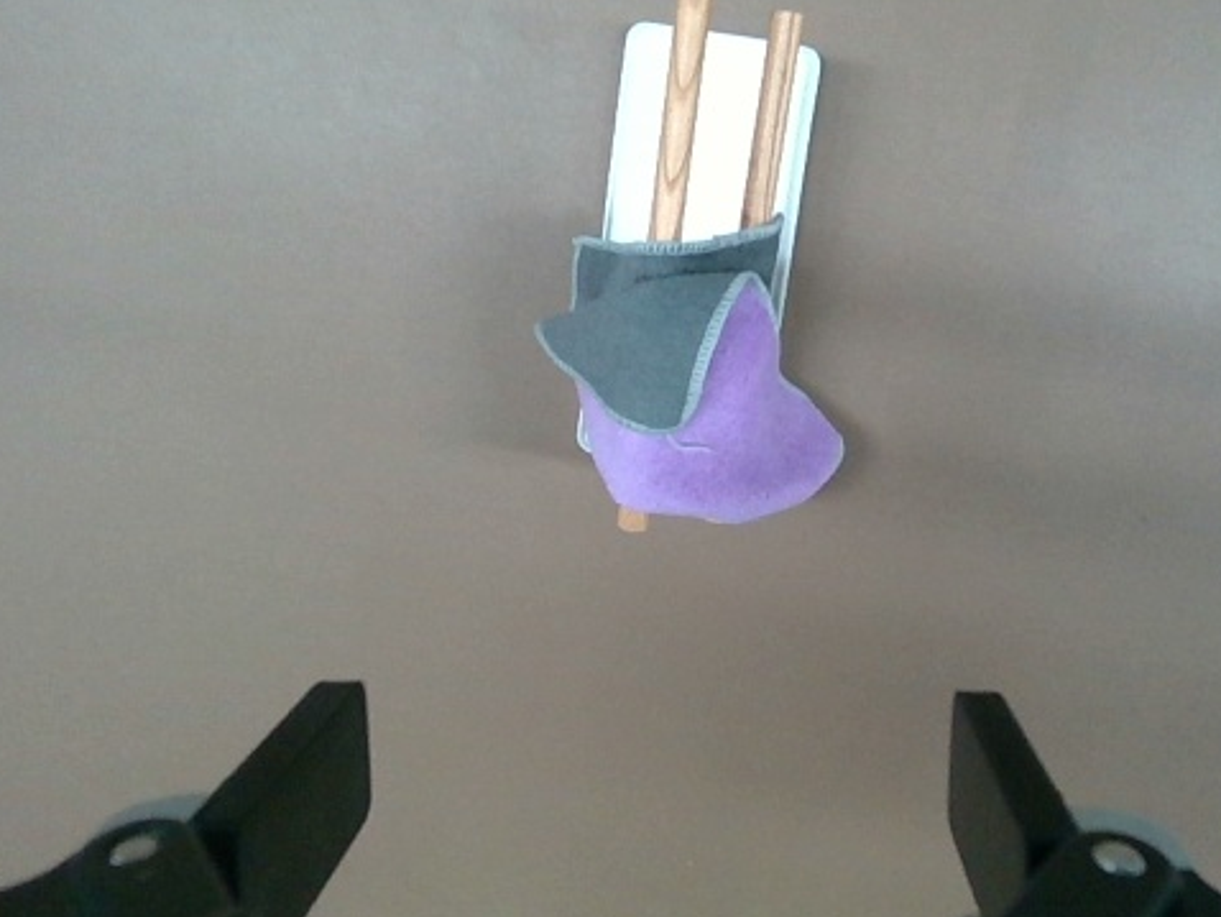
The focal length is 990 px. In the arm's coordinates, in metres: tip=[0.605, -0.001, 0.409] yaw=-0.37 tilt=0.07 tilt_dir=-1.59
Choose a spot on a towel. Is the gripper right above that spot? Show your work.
Towel: pixel (719, 443)
Where the gripper would land: (688, 421)
Error right in the image ≈ 0.013 m
Error up in the image ≈ -0.015 m
Image right, in the arm's axes = (cos(yaw), sin(yaw)) = (cos(-0.37), sin(-0.37)) = (0.932, -0.362)
Image up, in the arm's axes = (-sin(yaw), cos(yaw)) = (0.362, 0.932)
Move = error right × image right + error up × image up = 0.013 × (0.932, -0.362) + (-0.015) × (0.362, 0.932) = (0.007, -0.019) m
Goal = tip + move = (0.605, -0.001) + (0.007, -0.019) = (0.612, -0.020) m
Distance to move = √(0.007² + (-0.019)²) = 0.02025 m
Lined up (within 0.02 m)? 0.02025 ≥ 0.02, so no
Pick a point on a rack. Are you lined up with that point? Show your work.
Rack: pixel (642, 118)
Where the gripper would land: (688, 421)
Error right in the image ≈ -0.024 m
Error up in the image ≈ 0.142 m
Image right, in the arm's axes = (cos(yaw), sin(yaw)) = (cos(-0.37), sin(-0.37)) = (0.932, -0.362)
Image up, in the arm's axes = (-sin(yaw), cos(yaw)) = (0.362, 0.932)
Move = error right × image right + error up × image up = -0.024 × (0.932, -0.362) + 0.142 × (0.362, 0.932) = (0.029, 0.141) m
Goal = tip + move = (0.605, -0.001) + (0.029, 0.141) = (0.634, 0.140) m
Distance to move = √(0.029² + 0.141²) = 0.144 m
Lined up (within 0.02 m)? 0.144 ≥ 0.02, so no
